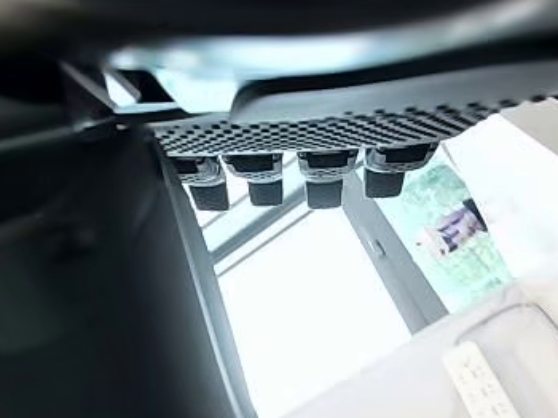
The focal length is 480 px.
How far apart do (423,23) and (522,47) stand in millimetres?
11

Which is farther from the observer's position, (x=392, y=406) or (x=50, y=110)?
(x=392, y=406)

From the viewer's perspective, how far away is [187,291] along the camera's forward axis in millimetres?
61

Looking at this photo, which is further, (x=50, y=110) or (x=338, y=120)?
(x=338, y=120)

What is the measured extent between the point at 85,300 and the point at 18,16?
0.028 meters

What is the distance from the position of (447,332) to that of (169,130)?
0.966m

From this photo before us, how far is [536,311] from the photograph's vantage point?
865mm

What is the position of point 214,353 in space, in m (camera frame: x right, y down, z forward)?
(-0.009, 0.020, 0.065)

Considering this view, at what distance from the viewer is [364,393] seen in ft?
3.153

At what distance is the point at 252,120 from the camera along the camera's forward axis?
0.235 feet

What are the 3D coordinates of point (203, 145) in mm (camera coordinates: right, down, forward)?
(-14, -12, 93)

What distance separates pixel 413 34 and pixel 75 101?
0.117ft

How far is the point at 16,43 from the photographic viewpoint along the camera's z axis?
0.049 m

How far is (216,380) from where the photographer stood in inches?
2.51

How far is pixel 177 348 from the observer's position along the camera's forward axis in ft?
0.192

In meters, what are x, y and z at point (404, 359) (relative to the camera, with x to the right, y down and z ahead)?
(0.259, 0.312, 0.958)

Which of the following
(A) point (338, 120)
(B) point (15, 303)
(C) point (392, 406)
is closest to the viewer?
(B) point (15, 303)

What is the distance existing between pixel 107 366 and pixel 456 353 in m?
0.937

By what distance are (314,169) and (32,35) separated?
0.099m

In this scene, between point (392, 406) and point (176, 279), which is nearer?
point (176, 279)

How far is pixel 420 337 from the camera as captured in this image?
3.185 ft

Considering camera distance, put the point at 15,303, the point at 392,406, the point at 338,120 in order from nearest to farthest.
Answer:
the point at 15,303, the point at 338,120, the point at 392,406

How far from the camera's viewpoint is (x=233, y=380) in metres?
0.069
